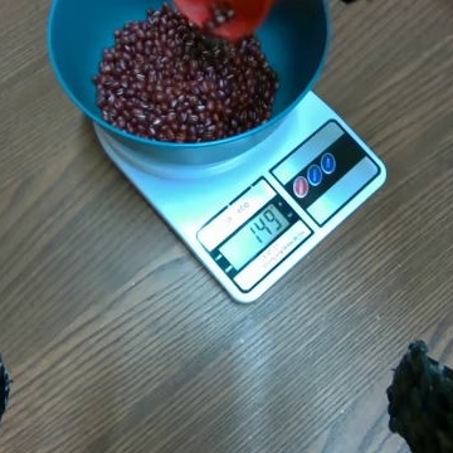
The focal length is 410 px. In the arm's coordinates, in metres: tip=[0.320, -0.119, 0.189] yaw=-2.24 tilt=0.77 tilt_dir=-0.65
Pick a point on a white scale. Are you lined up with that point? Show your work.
White scale: at (331, 164)
Where the gripper would land if lowered straight down: (210, 365)
Offset right in the picture ≈ 0.089 m
Offset up in the picture ≈ 0.143 m
Picture right, in the arm's axes = (cos(yaw), sin(yaw)) = (cos(-2.24), sin(-2.24)) = (-0.620, -0.784)
Picture up, in the arm's axes = (-sin(yaw), cos(yaw)) = (0.784, -0.620)
Move = offset right × picture right + offset up × picture up = 0.089 × (-0.620, -0.784) + 0.143 × (0.784, -0.620) = (0.057, -0.158) m
New position = tip + move = (0.320, -0.119) + (0.057, -0.158) = (0.377, -0.277) m
Length of the move = √(0.057² + (-0.158)²) = 0.168 m
Lined up (within 0.02 m)? 0.168 ≥ 0.02, so no
